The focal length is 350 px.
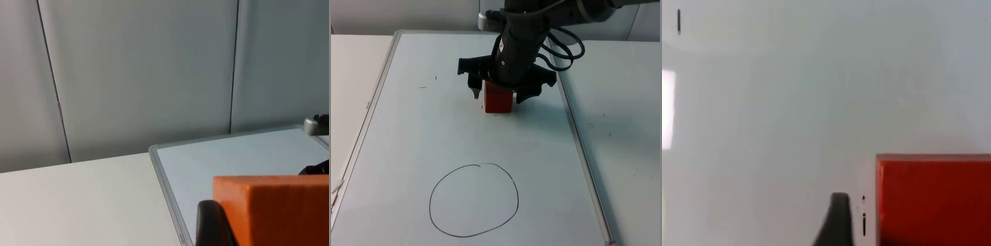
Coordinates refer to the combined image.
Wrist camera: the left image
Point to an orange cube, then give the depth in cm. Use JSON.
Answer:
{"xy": [280, 208], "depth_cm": 9.1}

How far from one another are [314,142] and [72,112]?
0.560 m

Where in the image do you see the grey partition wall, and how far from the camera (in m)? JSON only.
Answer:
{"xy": [140, 62], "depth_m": 0.767}

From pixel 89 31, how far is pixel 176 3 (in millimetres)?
187

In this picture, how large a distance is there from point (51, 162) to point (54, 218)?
0.235 meters

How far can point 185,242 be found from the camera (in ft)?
1.864

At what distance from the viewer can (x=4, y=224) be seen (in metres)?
0.630

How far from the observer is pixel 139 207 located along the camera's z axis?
65.4 cm

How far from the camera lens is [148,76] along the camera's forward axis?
30.88 inches

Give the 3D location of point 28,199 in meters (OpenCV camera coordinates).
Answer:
(-0.266, 0.151, 0.690)

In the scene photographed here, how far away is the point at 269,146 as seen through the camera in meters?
0.810

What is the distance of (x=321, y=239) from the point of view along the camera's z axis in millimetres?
89

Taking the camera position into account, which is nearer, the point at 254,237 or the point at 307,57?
the point at 254,237

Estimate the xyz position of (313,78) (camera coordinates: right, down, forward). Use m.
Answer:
(0.363, -0.108, 0.859)

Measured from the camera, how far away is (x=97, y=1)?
2.268ft

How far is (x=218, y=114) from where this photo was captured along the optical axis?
862 mm

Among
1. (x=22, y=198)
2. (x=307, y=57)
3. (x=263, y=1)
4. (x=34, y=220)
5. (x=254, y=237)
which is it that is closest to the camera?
(x=254, y=237)

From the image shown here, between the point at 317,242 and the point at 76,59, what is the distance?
0.708 m

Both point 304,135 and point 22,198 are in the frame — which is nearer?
point 22,198
